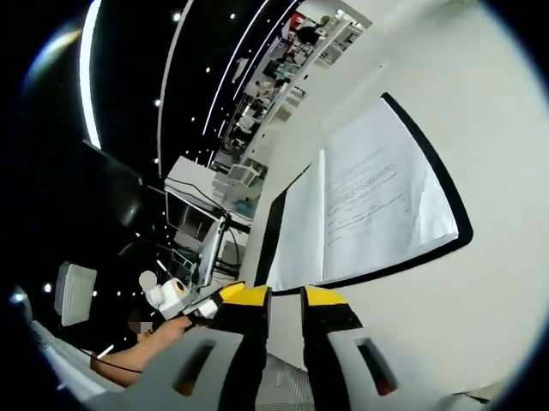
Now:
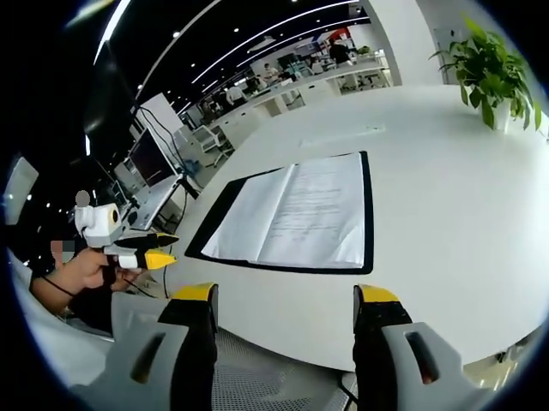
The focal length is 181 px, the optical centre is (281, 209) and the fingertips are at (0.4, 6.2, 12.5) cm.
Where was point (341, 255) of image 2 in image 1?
[425, 231]
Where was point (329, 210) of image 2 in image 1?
[384, 177]
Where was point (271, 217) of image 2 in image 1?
[322, 220]
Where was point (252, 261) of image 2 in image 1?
[318, 283]
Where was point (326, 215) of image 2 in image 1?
[383, 186]
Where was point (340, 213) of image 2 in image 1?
[399, 173]
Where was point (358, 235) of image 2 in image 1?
[436, 192]
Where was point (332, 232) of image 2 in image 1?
[400, 204]
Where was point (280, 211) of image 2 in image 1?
[329, 207]
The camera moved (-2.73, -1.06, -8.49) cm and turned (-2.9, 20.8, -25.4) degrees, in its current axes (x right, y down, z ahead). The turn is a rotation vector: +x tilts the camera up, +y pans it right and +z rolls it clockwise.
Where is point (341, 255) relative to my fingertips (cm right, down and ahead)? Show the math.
Same point in image 1: (425, 231)
Lens distortion: too large to triangulate
Depth ≈ 25.1 cm
Right of the camera ≈ 8.8 cm
Down from the camera ≈ 6.8 cm
Offset = (right, down, depth) − fingertips = (8.8, 6.8, 25.1) − (0.4, 6.2, 12.5) = (8.4, 0.6, 12.6) cm
Between the fingers? no
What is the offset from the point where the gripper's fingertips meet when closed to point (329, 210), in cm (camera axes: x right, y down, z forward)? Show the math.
Same point in image 1: (384, 177)
Lens distortion: too large to triangulate
Depth ≈ 32.6 cm
Right of the camera ≈ 8.8 cm
Down from the camera ≈ 0.1 cm
Offset = (right, down, depth) − fingertips = (8.8, 0.1, 32.6) − (0.4, 6.2, 12.5) = (8.4, -6.1, 20.1) cm
Between the fingers? no
